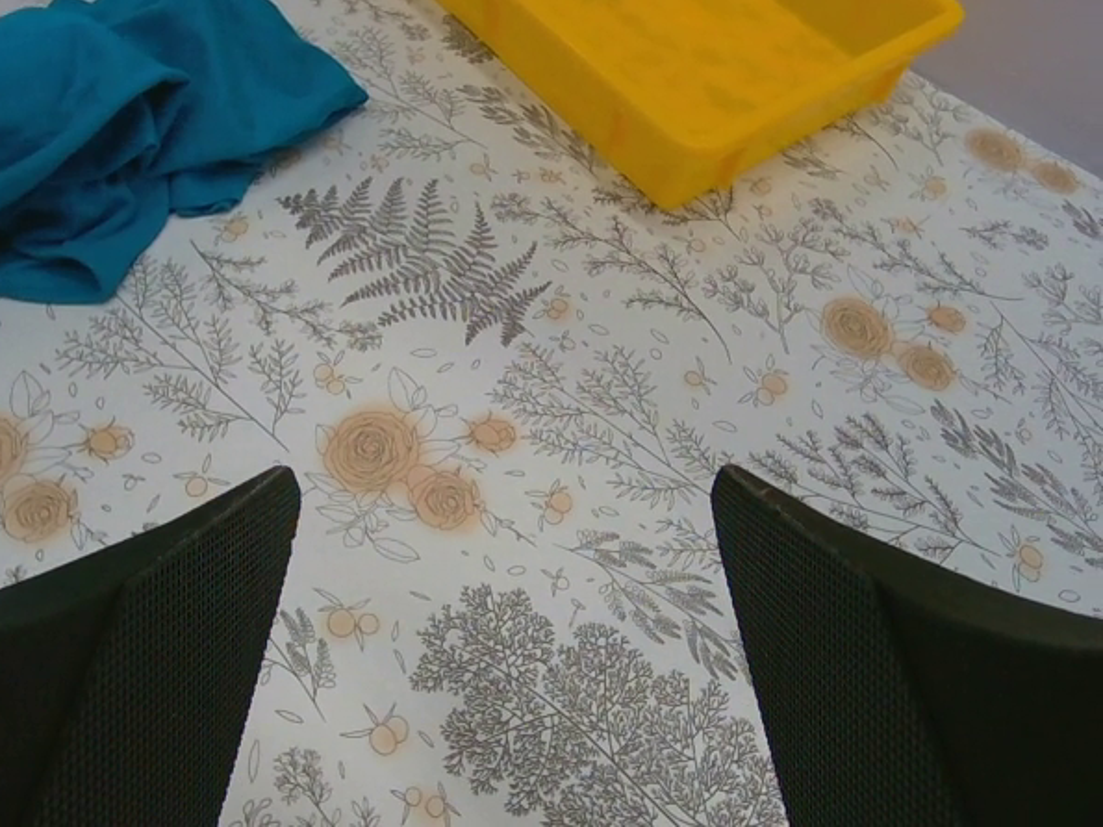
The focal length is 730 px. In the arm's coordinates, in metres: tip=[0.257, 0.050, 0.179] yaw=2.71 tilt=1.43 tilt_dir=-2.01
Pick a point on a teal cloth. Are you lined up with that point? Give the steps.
Teal cloth: at (78, 121)
Where the gripper would land if lowered straight down: (467, 656)
Offset right in the picture ≈ -0.190 m
Offset up in the picture ≈ 0.215 m
Picture right, in the arm's axes = (cos(yaw), sin(yaw)) = (cos(2.71), sin(2.71)) = (-0.908, 0.418)
Picture up, in the arm's axes = (-sin(yaw), cos(yaw)) = (-0.418, -0.908)
Move = offset right × picture right + offset up × picture up = -0.190 × (-0.908, 0.418) + 0.215 × (-0.418, -0.908) = (0.083, -0.275) m
Goal = tip + move = (0.257, 0.050) + (0.083, -0.275) = (0.340, -0.225) m
Distance to move = √(0.083² + (-0.275)²) = 0.287 m
Lined up (within 0.02 m)? 0.287 ≥ 0.02, so no
